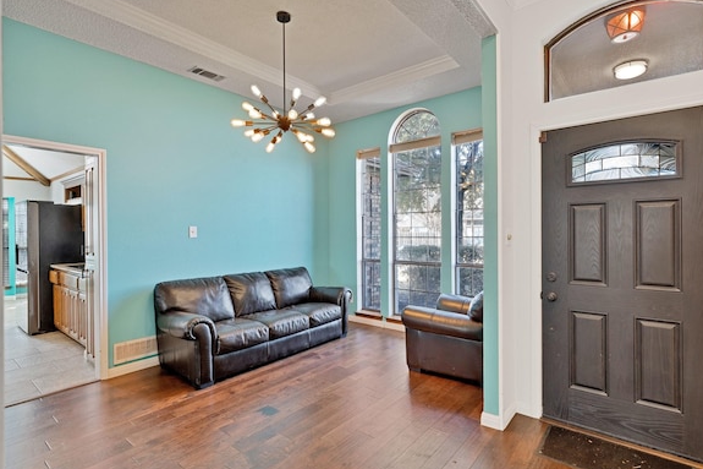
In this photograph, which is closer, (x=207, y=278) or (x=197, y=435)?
(x=197, y=435)

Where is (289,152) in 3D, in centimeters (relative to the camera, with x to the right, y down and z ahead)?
(-90, -119, 539)

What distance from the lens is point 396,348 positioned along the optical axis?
4.30 meters

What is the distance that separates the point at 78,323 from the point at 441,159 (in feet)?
16.1

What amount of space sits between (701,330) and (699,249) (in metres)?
0.48

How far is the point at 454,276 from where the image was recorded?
463 centimetres

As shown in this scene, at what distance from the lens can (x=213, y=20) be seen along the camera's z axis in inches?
131

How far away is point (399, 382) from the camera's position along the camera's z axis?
10.9 feet

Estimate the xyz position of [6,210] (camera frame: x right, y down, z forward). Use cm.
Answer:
(-678, -48, 752)

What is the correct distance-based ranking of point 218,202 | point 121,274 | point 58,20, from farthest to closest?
point 218,202
point 121,274
point 58,20

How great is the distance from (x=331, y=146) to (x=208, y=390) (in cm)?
395

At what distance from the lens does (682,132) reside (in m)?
2.13

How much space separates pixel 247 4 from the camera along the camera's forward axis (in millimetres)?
3084

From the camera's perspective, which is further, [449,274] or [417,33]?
[449,274]

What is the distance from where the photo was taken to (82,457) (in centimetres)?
233

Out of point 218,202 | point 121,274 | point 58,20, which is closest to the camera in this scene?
point 58,20

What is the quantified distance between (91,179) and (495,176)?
3.77 meters

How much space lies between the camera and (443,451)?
7.51 feet

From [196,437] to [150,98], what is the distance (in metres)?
3.31

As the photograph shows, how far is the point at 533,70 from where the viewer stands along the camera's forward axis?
105 inches

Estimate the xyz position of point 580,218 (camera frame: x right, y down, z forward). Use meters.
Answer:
(1.61, -0.11, 2.50)

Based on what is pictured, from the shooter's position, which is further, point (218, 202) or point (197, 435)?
point (218, 202)

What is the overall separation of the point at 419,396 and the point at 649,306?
1.80 meters
